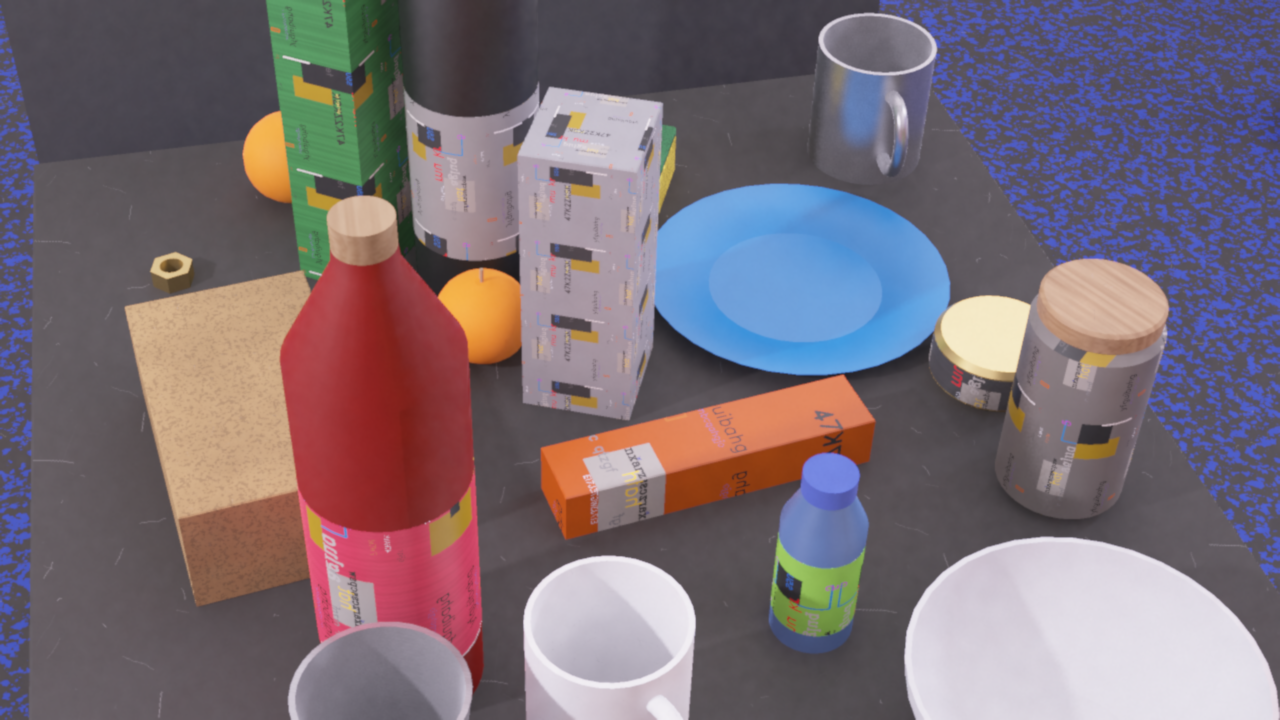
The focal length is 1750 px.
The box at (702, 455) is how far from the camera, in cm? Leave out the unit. 105.7
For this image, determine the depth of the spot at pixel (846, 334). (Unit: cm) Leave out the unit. 119.5
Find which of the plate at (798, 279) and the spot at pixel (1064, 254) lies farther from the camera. spot at pixel (1064, 254)
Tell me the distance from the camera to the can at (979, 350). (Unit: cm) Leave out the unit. 113.9
